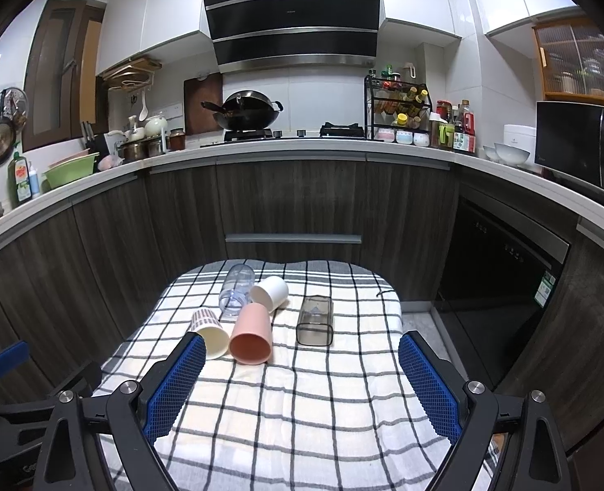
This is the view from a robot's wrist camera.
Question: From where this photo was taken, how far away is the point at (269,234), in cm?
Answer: I'd estimate 107.7 centimetres.

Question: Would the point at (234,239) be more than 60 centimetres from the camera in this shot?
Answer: Yep.

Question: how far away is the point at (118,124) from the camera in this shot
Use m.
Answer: The point at (118,124) sits about 1.254 metres away.

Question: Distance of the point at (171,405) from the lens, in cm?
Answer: About 7.0 centimetres from the camera.

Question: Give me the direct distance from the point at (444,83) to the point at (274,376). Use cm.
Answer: Roughly 159.6 centimetres in a straight line.

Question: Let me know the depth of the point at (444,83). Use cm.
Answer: It's about 105.8 centimetres away.

